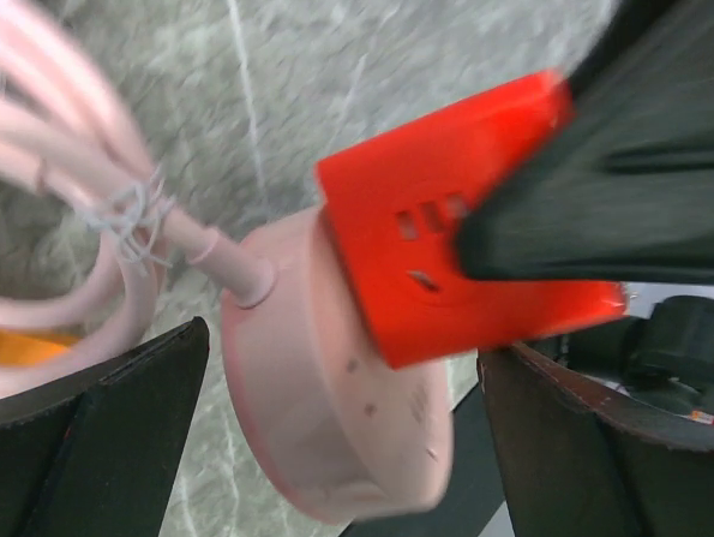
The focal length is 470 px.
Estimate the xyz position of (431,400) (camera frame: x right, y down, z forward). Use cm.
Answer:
(2.5, 4.4, 15.6)

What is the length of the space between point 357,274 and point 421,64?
0.266 m

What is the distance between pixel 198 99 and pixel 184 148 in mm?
28

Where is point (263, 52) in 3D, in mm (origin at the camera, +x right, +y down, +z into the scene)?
(-53, -123, 270)

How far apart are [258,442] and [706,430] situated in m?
0.092

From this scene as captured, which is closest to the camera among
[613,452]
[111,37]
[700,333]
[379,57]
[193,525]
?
[613,452]

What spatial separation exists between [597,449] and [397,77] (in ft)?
0.978

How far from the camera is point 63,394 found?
0.286 ft

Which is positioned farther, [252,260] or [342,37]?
[342,37]

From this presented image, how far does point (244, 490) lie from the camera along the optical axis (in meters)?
0.281

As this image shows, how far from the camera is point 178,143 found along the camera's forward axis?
0.248 meters

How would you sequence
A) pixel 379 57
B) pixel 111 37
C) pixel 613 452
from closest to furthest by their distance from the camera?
pixel 613 452
pixel 111 37
pixel 379 57

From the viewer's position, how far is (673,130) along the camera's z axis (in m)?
0.088

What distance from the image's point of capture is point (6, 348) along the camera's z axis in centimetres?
18.7

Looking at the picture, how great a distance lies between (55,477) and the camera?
7.7cm

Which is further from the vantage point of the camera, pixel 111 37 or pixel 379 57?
pixel 379 57

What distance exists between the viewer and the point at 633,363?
0.364 meters

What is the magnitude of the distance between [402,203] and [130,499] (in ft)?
0.294

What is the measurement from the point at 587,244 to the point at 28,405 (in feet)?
0.362

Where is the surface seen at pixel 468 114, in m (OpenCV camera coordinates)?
(0.024, -0.033, 0.102)

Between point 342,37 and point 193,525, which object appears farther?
point 342,37

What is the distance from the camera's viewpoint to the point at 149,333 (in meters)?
0.245

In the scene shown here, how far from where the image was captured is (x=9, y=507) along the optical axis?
0.219 ft
